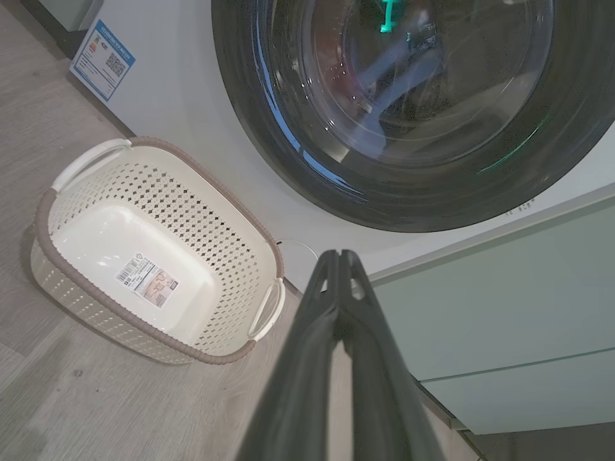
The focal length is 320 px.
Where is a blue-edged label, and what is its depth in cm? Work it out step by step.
Position in the image: (106, 59)
Edge pixels: (83, 47), (124, 75)
Size in the image = √((124 − 83)² + (75 − 47)²) = 50 px
Physical size ≈ 7.6 cm
Distance from the camera = focal length × physical size ÷ size in the image = 320 × 7.6 ÷ 50 = 48.6 cm
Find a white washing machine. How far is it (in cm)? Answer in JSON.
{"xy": [398, 120], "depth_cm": 45.5}
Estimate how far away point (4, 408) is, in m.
0.316
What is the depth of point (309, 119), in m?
0.453
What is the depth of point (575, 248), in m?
0.506
